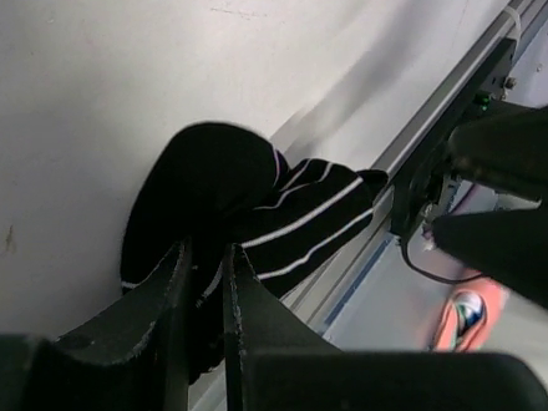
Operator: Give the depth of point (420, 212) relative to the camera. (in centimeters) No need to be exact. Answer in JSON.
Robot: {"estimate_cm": 36}
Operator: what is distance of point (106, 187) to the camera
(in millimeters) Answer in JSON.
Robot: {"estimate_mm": 120}
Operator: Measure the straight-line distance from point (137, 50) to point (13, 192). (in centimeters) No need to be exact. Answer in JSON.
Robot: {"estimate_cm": 4}
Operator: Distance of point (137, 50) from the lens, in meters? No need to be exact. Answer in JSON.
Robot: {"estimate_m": 0.11}
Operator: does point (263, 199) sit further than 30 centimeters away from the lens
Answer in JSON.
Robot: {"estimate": false}
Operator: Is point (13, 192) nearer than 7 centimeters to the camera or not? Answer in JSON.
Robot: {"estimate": false}
